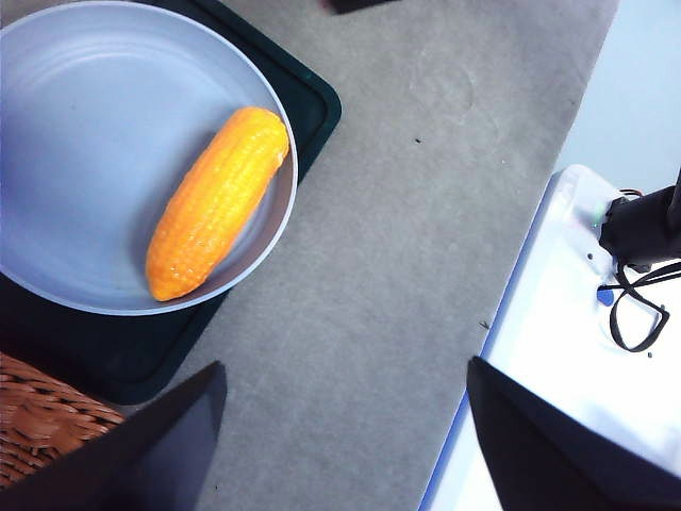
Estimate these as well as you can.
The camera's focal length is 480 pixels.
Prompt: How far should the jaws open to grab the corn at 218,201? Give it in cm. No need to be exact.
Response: Just about 5 cm.

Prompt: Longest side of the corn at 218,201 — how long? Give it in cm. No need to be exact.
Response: I make the corn at 218,201 about 14 cm.

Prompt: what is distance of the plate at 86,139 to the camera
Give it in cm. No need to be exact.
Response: About 31 cm from the camera.

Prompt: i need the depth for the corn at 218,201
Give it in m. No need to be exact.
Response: The depth is 0.29 m.

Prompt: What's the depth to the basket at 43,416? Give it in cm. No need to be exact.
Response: The basket at 43,416 sits about 24 cm away.

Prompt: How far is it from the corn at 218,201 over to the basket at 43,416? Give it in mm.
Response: 144 mm

